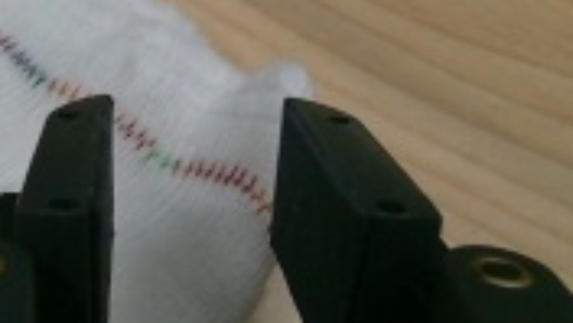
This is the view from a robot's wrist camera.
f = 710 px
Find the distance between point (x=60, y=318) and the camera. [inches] 2.8 inches
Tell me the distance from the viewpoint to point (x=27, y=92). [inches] 5.5 inches
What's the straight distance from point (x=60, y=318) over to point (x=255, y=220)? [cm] 4.5 centimeters
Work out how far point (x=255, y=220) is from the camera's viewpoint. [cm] 11.2 centimeters
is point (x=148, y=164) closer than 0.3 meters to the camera Yes
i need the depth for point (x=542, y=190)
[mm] 149 millimeters
